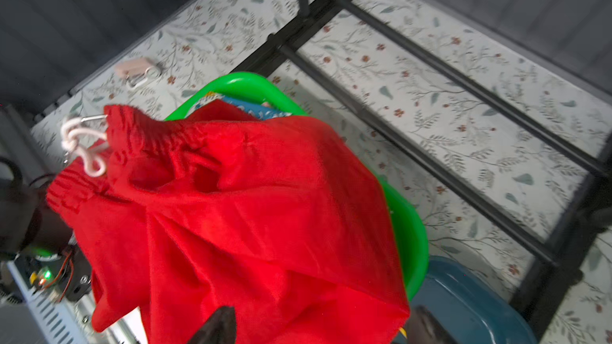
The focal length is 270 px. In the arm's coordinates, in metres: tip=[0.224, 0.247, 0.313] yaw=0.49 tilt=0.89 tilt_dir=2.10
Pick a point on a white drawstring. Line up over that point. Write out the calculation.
White drawstring: at (72, 130)
Where the gripper would land: (333, 307)
Gap right in the image ≈ -0.200 m
Gap up in the image ≈ 0.116 m
Image right, in the arm's axes = (cos(yaw), sin(yaw)) = (cos(0.49), sin(0.49)) = (0.882, 0.471)
Image up, in the arm's axes = (-sin(yaw), cos(yaw)) = (-0.471, 0.882)
Move = gap right · image right + gap up · image up = -0.200 · (0.882, 0.471) + 0.116 · (-0.471, 0.882) = (-0.231, 0.008) m
Target = tip + move = (0.224, 0.247) + (-0.231, 0.008) = (-0.007, 0.255) m
Length of the move = √((-0.231)² + 0.008²) = 0.231 m
Lined up already (within 0.02 m)? 0.231 ≥ 0.02, so no
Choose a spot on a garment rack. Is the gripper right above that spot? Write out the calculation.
Garment rack: at (591, 213)
Where the gripper would land: (333, 307)
Gap right in the image ≈ 0.343 m
Gap up in the image ≈ 0.108 m
Image right, in the arm's axes = (cos(yaw), sin(yaw)) = (cos(0.49), sin(0.49)) = (0.882, 0.471)
Image up, in the arm's axes = (-sin(yaw), cos(yaw)) = (-0.471, 0.882)
Move = gap right · image right + gap up · image up = 0.343 · (0.882, 0.471) + 0.108 · (-0.471, 0.882) = (0.252, 0.257) m
Target = tip + move = (0.224, 0.247) + (0.252, 0.257) = (0.476, 0.504) m
Length of the move = √(0.252² + 0.257²) = 0.360 m
Lined up (within 0.02 m)? 0.360 ≥ 0.02, so no
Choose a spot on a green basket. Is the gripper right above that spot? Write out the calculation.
Green basket: at (244, 86)
Where the gripper would land: (333, 307)
Gap right in the image ≈ -0.131 m
Gap up in the image ≈ 0.275 m
Image right, in the arm's axes = (cos(yaw), sin(yaw)) = (cos(0.49), sin(0.49)) = (0.882, 0.471)
Image up, in the arm's axes = (-sin(yaw), cos(yaw)) = (-0.471, 0.882)
Move = gap right · image right + gap up · image up = -0.131 · (0.882, 0.471) + 0.275 · (-0.471, 0.882) = (-0.245, 0.181) m
Target = tip + move = (0.224, 0.247) + (-0.245, 0.181) = (-0.021, 0.428) m
Length of the move = √((-0.245)² + 0.181²) = 0.305 m
Lined up (within 0.02 m)? 0.305 ≥ 0.02, so no
